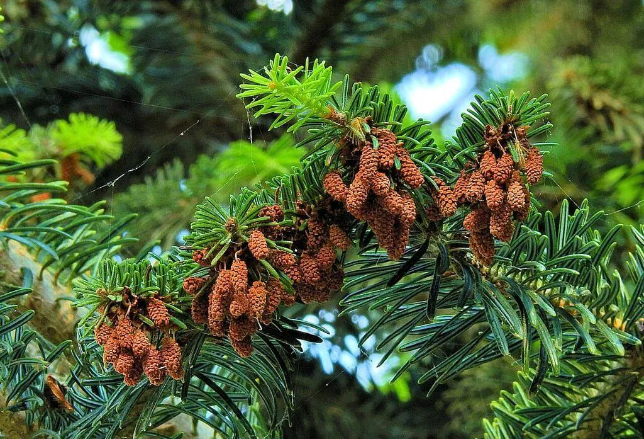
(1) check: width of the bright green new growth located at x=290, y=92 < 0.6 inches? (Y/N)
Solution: N
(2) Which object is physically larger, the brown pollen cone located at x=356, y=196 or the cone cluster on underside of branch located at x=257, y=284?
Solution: The cone cluster on underside of branch
